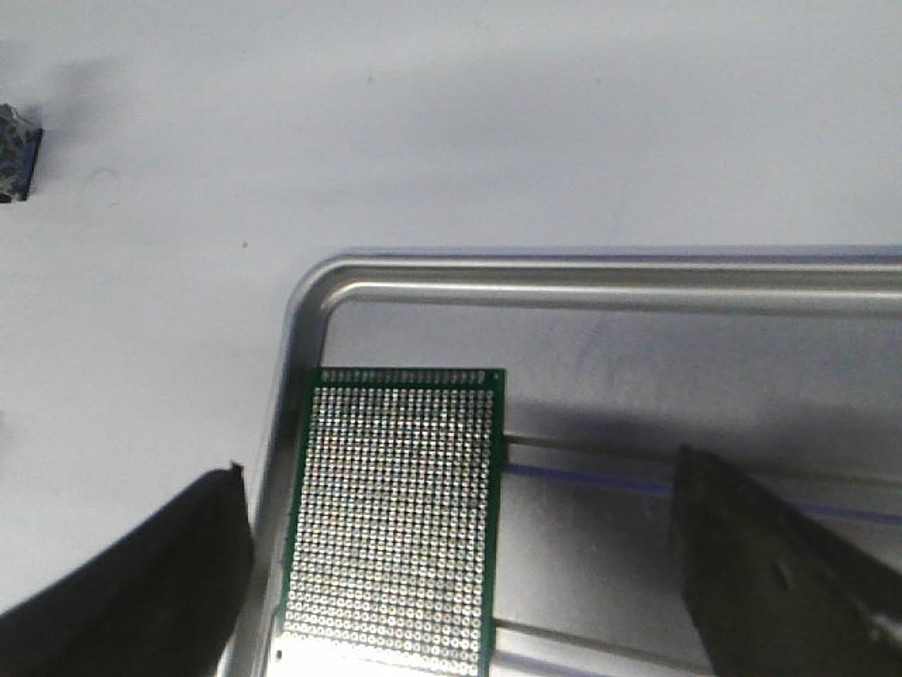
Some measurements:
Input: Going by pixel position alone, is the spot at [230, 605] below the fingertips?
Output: yes
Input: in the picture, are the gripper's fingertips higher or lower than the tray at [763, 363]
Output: lower
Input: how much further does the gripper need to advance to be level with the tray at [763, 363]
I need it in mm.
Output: 53 millimeters
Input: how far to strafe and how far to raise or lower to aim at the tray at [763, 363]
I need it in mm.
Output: 71 millimeters to the right, then 4 millimeters up
